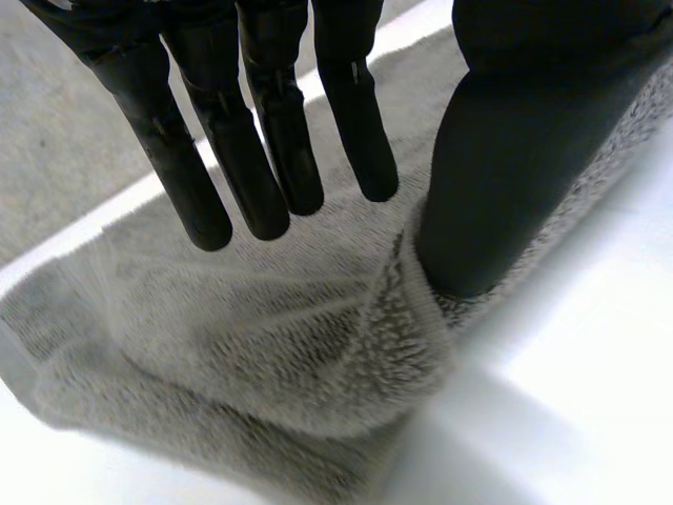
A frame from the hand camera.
Query: I need to know: is the surface at <394, 34> over 150 cm from the camera?
Result: nope
Query: How far is the surface at <64, 224> from me, looking through this camera? (in cm) A rough figure will do.
Result: I'd say 56 cm.
Query: Find the distance between the surface at <65, 105> and the camera. (in cm) A rough figure will do.
Result: The camera is 52 cm from the surface at <65, 105>.
Query: Depth reading at the surface at <534, 335>? (in cm) A rough figure will do.
Result: Close to 18 cm.
Query: nearer the camera? the surface at <523, 323> or the surface at <32, 95>
Result: the surface at <523, 323>
